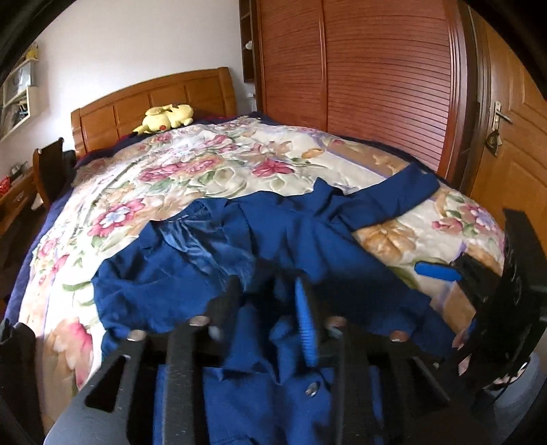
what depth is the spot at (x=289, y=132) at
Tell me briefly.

Roughly 0.827 meters.

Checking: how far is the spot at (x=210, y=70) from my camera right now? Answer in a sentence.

It's roughly 1.317 meters from the lens.

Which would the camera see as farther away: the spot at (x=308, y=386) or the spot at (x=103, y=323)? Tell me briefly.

the spot at (x=103, y=323)

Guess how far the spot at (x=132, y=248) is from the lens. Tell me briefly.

Looks like 0.360 meters.

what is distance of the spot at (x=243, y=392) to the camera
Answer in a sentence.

The spot at (x=243, y=392) sits about 0.172 meters away.

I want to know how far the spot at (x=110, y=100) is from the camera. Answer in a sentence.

Its depth is about 1.015 meters.

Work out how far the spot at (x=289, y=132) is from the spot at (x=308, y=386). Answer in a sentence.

That's roughly 0.873 meters.

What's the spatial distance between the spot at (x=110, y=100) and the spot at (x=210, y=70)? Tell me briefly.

About 0.830 meters apart.

